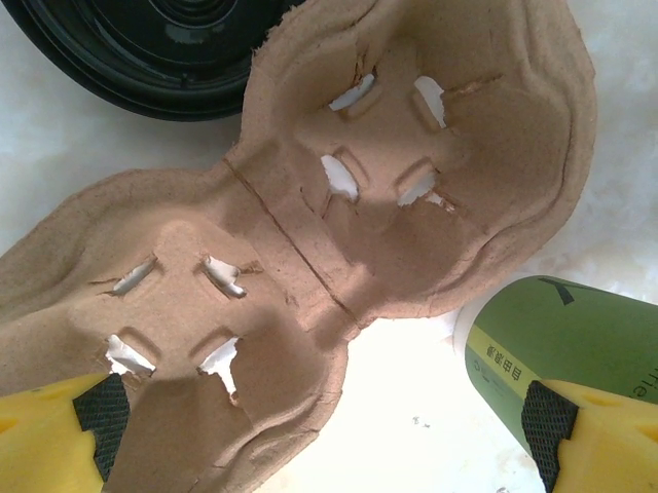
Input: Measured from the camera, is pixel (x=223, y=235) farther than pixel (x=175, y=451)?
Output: no
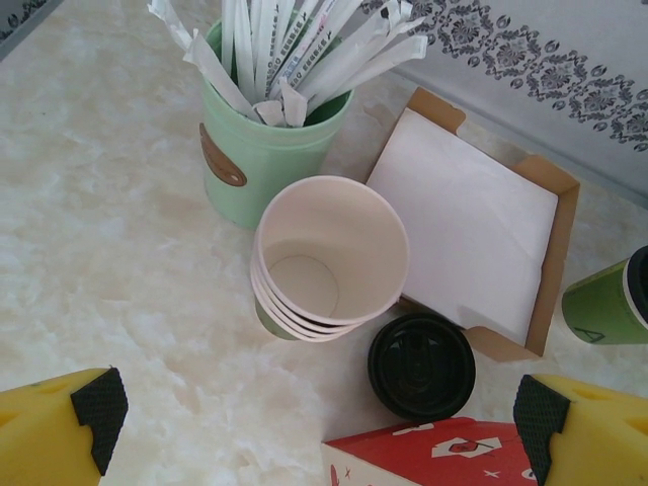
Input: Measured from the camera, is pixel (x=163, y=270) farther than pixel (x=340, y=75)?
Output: yes
